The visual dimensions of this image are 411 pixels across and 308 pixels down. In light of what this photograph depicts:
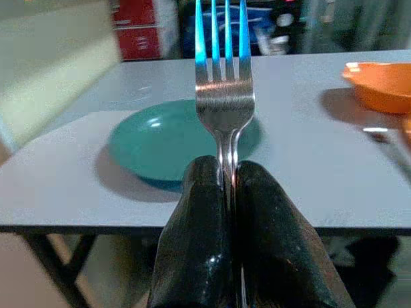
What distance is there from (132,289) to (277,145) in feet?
2.46

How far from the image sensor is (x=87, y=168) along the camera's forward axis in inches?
14.99

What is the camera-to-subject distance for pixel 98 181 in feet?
1.17

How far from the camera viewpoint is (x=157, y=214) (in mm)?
300

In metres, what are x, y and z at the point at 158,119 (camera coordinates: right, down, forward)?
(-0.077, -0.056, 0.437)

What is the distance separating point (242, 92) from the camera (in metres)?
0.11

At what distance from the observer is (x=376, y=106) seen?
452mm

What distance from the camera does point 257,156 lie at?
371 mm

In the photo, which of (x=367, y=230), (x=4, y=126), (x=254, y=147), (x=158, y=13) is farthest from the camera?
(x=158, y=13)

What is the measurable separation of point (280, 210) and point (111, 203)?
29.0 centimetres

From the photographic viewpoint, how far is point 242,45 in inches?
4.68

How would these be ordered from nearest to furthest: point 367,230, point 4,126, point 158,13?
point 367,230 → point 4,126 → point 158,13

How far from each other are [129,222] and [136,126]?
172 millimetres

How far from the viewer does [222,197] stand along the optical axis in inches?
2.85

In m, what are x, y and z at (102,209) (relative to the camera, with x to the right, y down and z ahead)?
(-0.120, 0.065, 0.314)

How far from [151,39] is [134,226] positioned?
720mm

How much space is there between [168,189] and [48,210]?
0.15 meters

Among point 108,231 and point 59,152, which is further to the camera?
point 59,152

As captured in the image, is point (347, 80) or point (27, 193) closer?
point (27, 193)

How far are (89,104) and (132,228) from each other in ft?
1.27

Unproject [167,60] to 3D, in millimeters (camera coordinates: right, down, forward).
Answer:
(-117, -291, 836)

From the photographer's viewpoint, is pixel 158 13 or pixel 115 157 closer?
pixel 115 157

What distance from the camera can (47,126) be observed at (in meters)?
0.51
